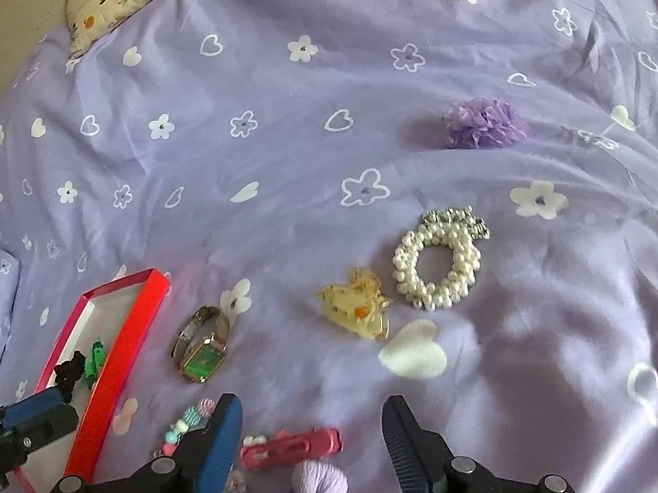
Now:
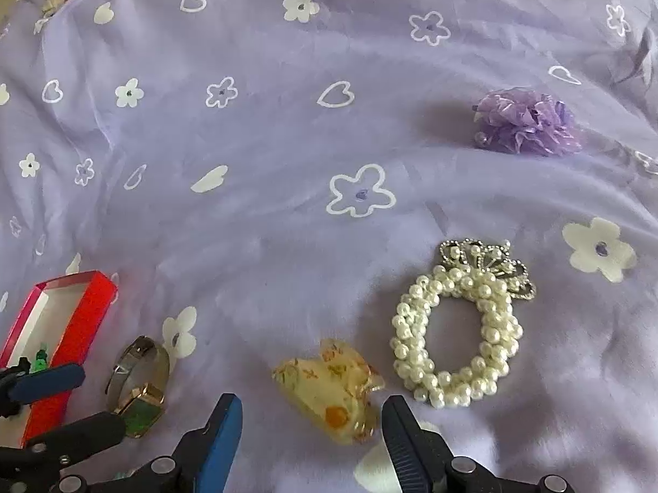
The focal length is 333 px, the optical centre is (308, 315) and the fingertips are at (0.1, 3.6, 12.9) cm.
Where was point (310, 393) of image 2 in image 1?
[343, 302]
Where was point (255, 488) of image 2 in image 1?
[306, 386]
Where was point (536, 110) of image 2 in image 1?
[486, 113]
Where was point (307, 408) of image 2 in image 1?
[342, 312]
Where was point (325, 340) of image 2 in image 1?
[349, 270]
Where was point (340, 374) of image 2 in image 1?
[362, 289]
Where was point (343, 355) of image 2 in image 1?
[362, 277]
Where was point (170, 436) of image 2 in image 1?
[235, 370]
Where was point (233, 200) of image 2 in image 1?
[267, 204]
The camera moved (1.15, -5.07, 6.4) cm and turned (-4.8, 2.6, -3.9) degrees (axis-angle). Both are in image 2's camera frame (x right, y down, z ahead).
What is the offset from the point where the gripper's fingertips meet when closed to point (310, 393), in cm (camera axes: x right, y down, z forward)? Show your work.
Same point in image 1: (343, 302)
Lens distortion: small
With the camera's turn undone = (343, 302) rotated by (4.8, -2.6, 3.9) degrees = (330, 276)
Shift in y = 276 - 393 = -117 px
Pixels from centre = 276 - 315 = -39 px
Depth = (focal length * move down - pixels from centre * move ahead) / shift = (333 * (-5.07) - (-39) * 6.4) / (-117) = (-1688.31 - (-249.6)) / (-117) = -1438.71 / (-117) = 12.3 cm
Right of the camera = (x - centre x) * depth / focal length = (310 - 308) * 12.3 / 333 = 0.1 cm
Down from the camera = (y - centre y) * depth / focal length = (393 - 315) * 12.3 / 333 = 2.9 cm
Offset = (right, down, depth) - fingertips = (0.1, 2.9, 12.3) - (0.1, 3.6, 12.9) = (0.0, -0.7, -0.6) cm
Between the fingers? yes
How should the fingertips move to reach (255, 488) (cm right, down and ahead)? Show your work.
Same point in image 1: (306, 386)
Lens distortion: too large to triangulate
Estimated depth: about 12.9 cm
Right of the camera: about -2.3 cm
Down from the camera: about 7.5 cm
Offset = (right, down, depth) - fingertips = (-2.3, 7.5, 12.9) - (0.1, 3.6, 12.9) = (-2.4, 3.9, 0.0) cm
Between the fingers? no
